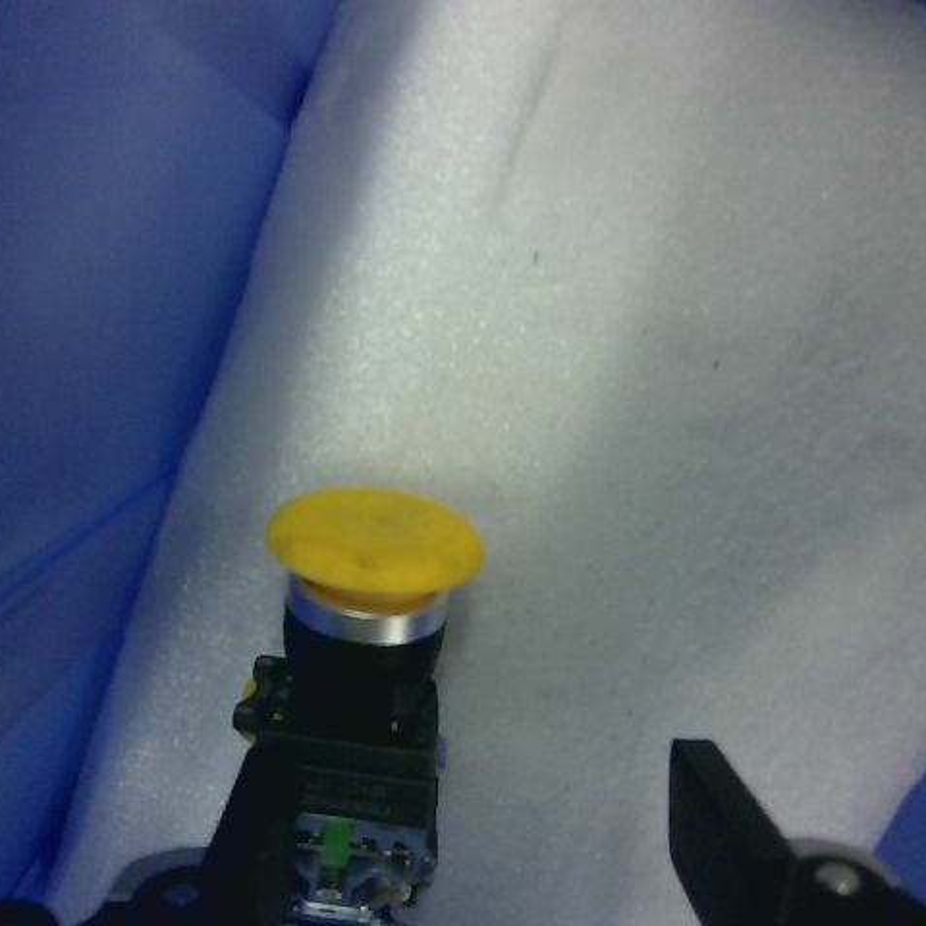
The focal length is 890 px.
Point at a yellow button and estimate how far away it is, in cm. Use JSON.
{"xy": [375, 544], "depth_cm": 15.5}
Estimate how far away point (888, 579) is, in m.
0.18
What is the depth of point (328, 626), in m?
0.15
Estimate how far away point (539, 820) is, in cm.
19.2
